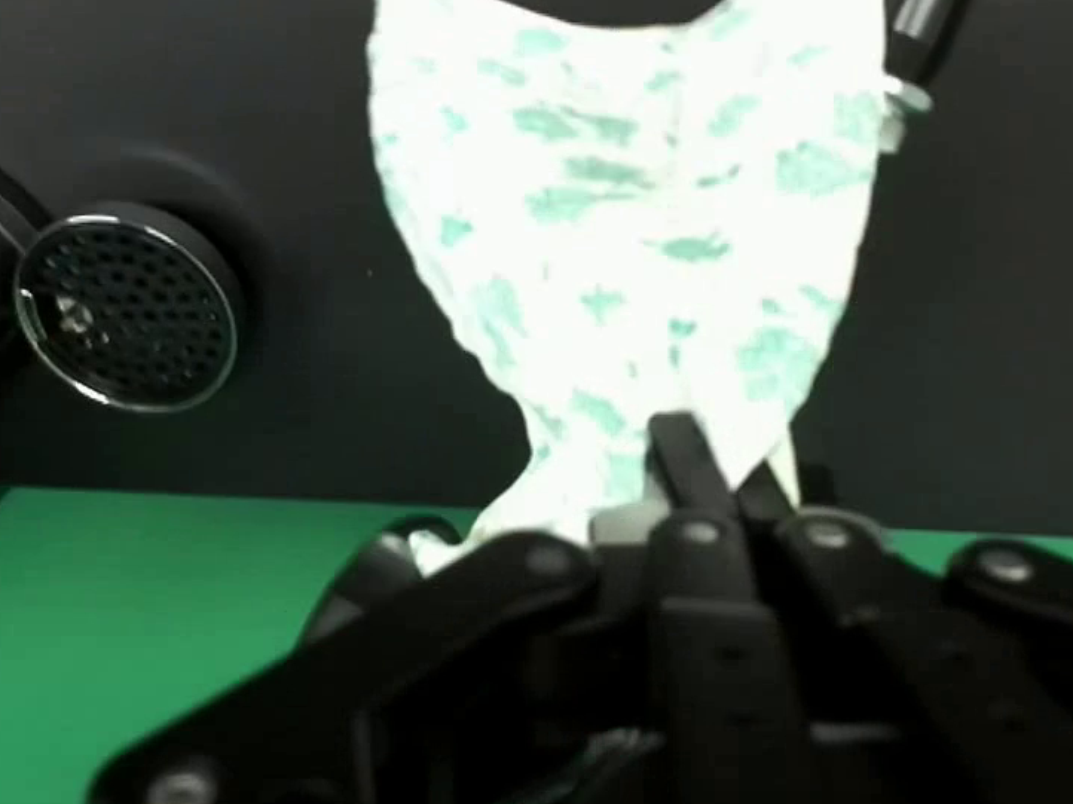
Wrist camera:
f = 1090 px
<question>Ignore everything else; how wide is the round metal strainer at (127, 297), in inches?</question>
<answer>I'd estimate 3.5 in.</answer>
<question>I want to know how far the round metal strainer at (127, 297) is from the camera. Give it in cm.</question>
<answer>It's 43.1 cm away.</answer>
